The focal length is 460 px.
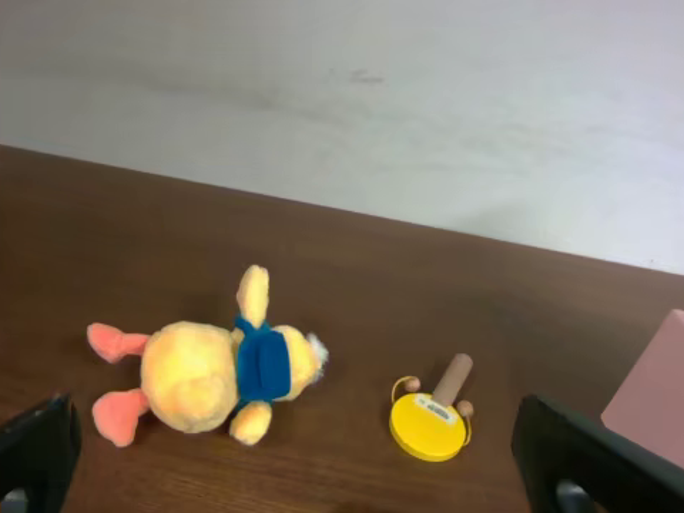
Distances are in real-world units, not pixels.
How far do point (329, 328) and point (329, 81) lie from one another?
0.319 m

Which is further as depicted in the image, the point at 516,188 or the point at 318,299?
the point at 516,188

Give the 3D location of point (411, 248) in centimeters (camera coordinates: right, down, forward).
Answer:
(8.2, -0.9, 56.7)

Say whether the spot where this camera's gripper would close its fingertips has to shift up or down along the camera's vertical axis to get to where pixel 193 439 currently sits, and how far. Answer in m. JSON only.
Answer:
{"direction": "down", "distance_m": 0.080}

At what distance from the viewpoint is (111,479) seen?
0.247 metres

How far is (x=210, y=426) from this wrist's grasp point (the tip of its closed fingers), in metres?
0.196

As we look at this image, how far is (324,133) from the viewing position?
1.944ft

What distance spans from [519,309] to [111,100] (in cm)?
57.0

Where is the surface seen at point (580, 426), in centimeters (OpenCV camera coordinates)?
(3.9, 2.8, 8.0)

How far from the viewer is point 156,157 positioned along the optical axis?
0.630 metres

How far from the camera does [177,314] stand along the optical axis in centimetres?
38.1

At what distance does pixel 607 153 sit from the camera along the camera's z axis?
571 mm

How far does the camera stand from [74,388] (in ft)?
0.969

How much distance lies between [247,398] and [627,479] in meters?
0.244

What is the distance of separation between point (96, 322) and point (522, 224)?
513 mm

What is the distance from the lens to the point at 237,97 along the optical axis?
58.2 cm

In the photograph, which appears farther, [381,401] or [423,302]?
[423,302]

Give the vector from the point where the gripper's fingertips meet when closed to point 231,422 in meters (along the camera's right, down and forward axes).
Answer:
(-0.063, 0.074, 0.201)

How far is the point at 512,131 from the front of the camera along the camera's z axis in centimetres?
57.1

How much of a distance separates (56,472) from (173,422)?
0.622ft

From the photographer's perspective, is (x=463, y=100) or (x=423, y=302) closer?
(x=423, y=302)

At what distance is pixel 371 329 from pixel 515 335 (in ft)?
0.454

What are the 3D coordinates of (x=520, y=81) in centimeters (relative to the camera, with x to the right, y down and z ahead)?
(20.2, -19.9, 54.5)

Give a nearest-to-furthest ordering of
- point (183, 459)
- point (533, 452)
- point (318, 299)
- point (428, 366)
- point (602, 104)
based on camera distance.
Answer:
point (533, 452) < point (183, 459) < point (428, 366) < point (318, 299) < point (602, 104)

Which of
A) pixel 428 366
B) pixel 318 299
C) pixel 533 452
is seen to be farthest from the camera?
pixel 318 299

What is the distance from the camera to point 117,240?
0.467 m

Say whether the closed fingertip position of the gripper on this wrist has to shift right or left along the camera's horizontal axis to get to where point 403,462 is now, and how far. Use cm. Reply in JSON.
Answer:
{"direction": "right", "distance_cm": 4.9}
